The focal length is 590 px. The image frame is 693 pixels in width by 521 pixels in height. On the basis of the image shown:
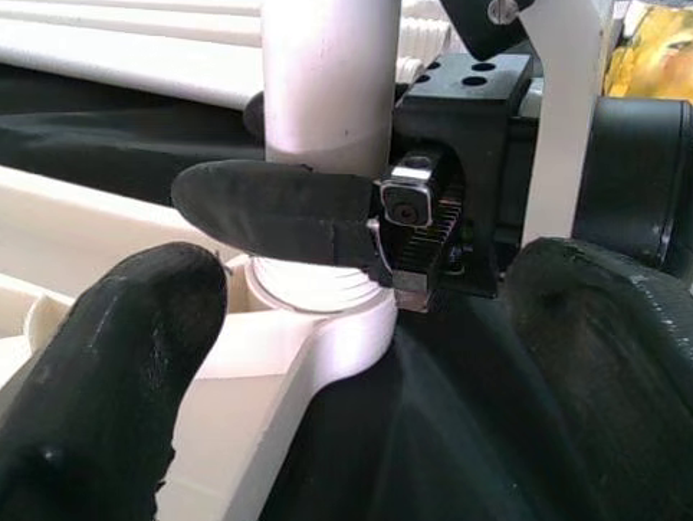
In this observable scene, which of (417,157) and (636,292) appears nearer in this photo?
(636,292)

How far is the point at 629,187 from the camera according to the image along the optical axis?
0.409 ft

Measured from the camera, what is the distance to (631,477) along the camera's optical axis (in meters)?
0.070

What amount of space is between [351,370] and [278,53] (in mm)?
123

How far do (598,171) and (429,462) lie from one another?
0.119m

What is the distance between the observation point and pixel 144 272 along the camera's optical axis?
80mm

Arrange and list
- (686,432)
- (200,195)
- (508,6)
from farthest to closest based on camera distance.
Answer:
(200,195) → (508,6) → (686,432)

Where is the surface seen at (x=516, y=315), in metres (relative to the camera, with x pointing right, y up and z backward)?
(0.029, -0.009, -0.099)

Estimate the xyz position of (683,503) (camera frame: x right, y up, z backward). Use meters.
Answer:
(0.036, -0.026, -0.064)

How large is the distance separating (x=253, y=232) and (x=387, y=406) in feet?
0.329

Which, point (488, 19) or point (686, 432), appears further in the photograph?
point (488, 19)

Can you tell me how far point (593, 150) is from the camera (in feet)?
0.420

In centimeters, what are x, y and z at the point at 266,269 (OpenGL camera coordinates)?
(-2.7, -0.3, -19.2)

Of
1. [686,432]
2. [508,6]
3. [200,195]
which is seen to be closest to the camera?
[686,432]

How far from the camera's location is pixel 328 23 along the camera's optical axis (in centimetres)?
13.3

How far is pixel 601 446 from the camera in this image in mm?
74

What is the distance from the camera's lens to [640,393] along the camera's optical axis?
0.223ft

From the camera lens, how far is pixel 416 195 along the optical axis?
0.127 m

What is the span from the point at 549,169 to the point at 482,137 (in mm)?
16

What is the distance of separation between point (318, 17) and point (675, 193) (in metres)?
0.086

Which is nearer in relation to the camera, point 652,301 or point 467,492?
point 652,301

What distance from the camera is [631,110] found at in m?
0.130
